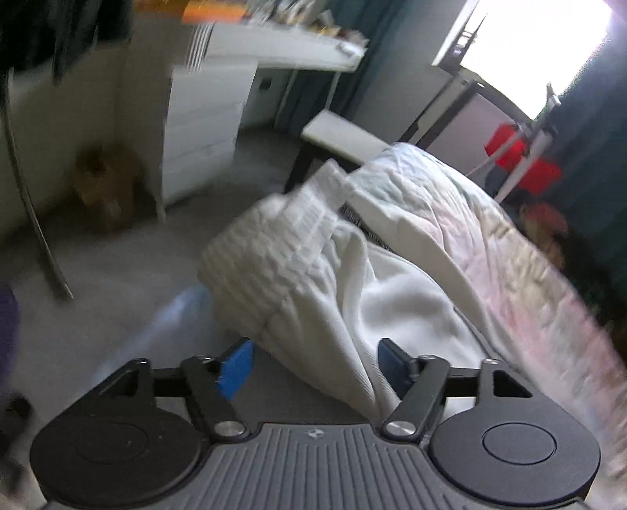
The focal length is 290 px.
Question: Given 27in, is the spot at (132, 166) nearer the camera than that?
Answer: No.

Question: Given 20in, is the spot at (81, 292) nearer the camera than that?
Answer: No.

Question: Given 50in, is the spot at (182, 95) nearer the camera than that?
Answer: Yes.

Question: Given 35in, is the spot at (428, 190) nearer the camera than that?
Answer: Yes.

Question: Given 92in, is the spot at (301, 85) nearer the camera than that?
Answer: Yes.

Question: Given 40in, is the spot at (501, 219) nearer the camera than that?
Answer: Yes.

